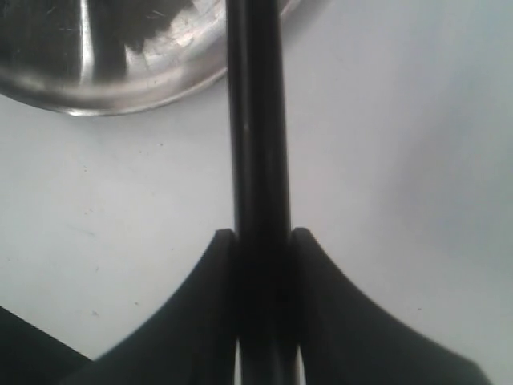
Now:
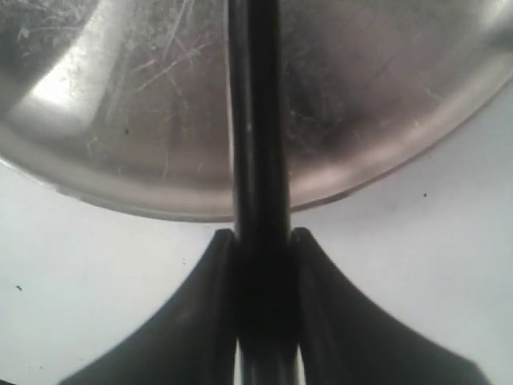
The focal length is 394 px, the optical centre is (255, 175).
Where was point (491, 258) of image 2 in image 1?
[320, 175]
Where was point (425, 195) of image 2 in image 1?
hidden
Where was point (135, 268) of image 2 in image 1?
[50, 172]
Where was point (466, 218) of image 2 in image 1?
[296, 137]
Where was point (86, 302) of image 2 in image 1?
[15, 202]
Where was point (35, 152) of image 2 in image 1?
out of view
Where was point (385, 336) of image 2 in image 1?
on the gripper
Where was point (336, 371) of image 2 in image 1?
on the gripper
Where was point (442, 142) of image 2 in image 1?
hidden
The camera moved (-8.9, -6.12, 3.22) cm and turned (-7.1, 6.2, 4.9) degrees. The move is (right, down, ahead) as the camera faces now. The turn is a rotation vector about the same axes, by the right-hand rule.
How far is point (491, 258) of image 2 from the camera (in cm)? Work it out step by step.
In image 1: (320, 175)
Lens distortion: small
Corrected for the turn = (320, 175) rotated by (7.1, -6.2, -4.9) degrees = (275, 122)
Parallax in x = 275 - 491 = -216 px
Pixels from centre = 275 - 255 = 20 px
Depth = (focal length * move right - pixels from centre * move ahead) / parallax = (394 * (-8.9) - 20 * 3.22) / (-216) = (-3506.6 - 64.4) / (-216) = -3571 / (-216) = 16.5 cm
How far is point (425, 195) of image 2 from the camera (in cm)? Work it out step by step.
In image 1: hidden, so can't triangulate
Estimated depth: about 16.0 cm
